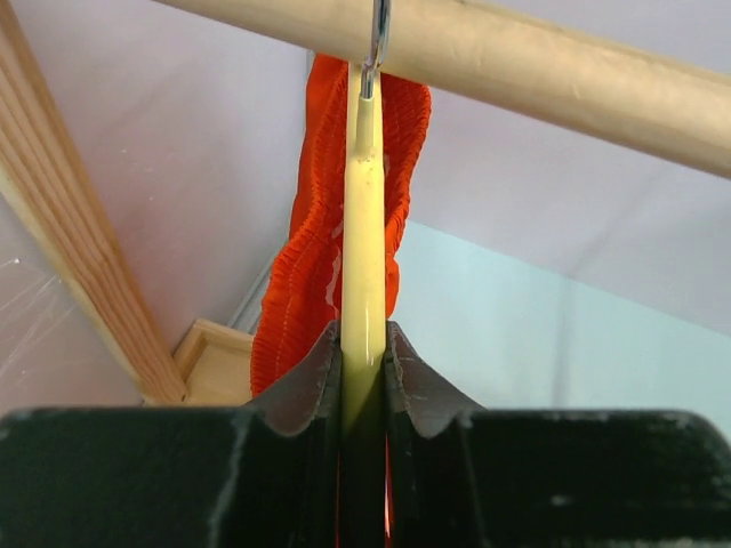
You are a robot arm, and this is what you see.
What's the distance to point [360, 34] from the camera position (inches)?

Approximately 5.9 in.

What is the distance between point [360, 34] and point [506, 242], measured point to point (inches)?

Approximately 29.7 in.

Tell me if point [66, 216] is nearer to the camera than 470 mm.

Yep.

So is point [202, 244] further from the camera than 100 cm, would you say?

Nope.

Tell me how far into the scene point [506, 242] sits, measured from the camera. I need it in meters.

Approximately 0.855 m.

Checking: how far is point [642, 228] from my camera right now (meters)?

Approximately 0.730 m.

